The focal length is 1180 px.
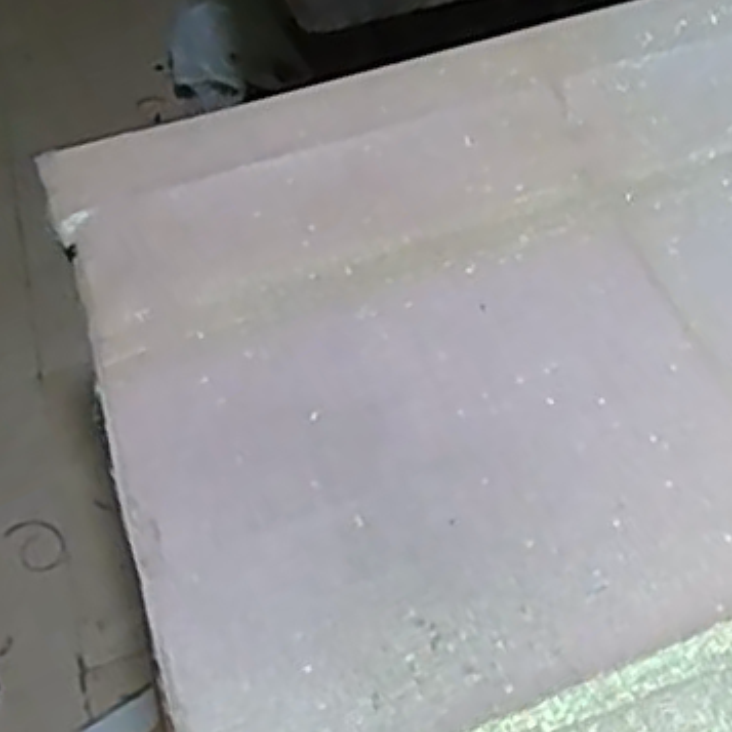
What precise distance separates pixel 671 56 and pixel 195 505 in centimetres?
43.1

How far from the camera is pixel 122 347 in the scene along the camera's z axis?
0.704 metres

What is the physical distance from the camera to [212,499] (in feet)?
2.105

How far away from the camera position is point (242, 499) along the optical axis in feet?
2.104

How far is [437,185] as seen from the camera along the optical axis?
73.2cm

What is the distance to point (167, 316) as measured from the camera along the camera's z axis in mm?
712

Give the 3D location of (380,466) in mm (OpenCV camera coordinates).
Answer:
(9, 53, 644)

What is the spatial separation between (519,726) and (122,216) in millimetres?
392

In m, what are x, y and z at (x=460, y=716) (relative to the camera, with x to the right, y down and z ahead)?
(0.045, 0.161, 0.565)

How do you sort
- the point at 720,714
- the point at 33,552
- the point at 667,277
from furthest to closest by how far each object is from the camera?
the point at 33,552 → the point at 667,277 → the point at 720,714

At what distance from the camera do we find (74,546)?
1486 mm

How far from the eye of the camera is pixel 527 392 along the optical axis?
0.657m

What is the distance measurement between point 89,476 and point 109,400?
2.901 ft

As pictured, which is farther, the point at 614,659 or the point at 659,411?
the point at 659,411

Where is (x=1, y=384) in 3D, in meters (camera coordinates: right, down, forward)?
(-0.472, 0.019, 1.620)

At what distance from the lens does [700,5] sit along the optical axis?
2.620ft

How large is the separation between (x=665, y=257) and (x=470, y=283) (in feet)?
0.394

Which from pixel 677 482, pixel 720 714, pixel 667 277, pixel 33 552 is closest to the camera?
pixel 720 714

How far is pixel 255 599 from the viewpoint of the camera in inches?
23.95

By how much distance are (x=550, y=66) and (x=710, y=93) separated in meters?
0.109

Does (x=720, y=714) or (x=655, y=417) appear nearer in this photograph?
(x=720, y=714)

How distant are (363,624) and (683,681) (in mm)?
155

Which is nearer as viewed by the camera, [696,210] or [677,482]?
[677,482]
